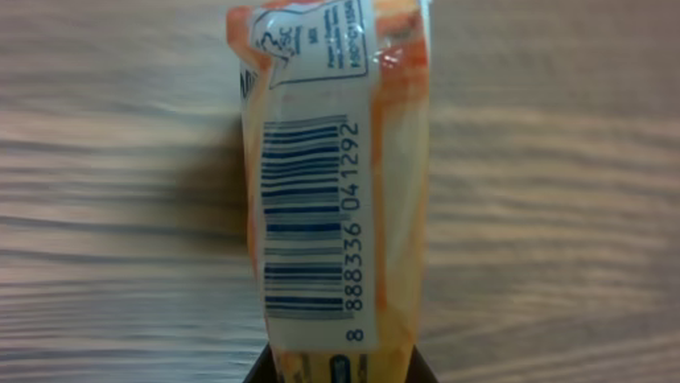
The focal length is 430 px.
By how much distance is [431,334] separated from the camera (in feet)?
0.48

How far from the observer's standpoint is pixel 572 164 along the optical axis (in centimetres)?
14.7

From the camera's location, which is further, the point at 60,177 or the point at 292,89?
the point at 60,177

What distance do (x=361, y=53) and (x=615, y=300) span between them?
0.15 meters

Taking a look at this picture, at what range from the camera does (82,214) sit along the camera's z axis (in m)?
0.13

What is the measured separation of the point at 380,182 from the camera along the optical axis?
6.0 cm

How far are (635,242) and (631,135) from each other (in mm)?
38

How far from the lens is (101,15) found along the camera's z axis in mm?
122

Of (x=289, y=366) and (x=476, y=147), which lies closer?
(x=289, y=366)

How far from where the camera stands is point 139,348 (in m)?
0.13

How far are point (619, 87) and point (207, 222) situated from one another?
0.479 ft

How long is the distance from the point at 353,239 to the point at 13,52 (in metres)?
0.12

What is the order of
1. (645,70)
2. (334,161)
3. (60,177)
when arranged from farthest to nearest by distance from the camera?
(645,70), (60,177), (334,161)

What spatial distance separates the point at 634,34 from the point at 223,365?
0.581 ft

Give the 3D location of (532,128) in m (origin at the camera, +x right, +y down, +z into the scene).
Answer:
(0.065, -0.021, 0.144)

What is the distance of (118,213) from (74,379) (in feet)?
0.17

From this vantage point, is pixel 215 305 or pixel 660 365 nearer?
pixel 215 305

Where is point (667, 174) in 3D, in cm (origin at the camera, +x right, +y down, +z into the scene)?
(11.8, -0.6, 15.2)

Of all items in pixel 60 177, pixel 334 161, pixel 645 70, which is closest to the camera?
pixel 334 161

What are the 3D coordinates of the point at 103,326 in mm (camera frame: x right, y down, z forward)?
(-72, 41, 131)

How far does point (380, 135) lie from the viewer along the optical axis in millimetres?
60

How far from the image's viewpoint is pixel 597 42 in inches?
5.67

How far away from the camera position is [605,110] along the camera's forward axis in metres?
0.15
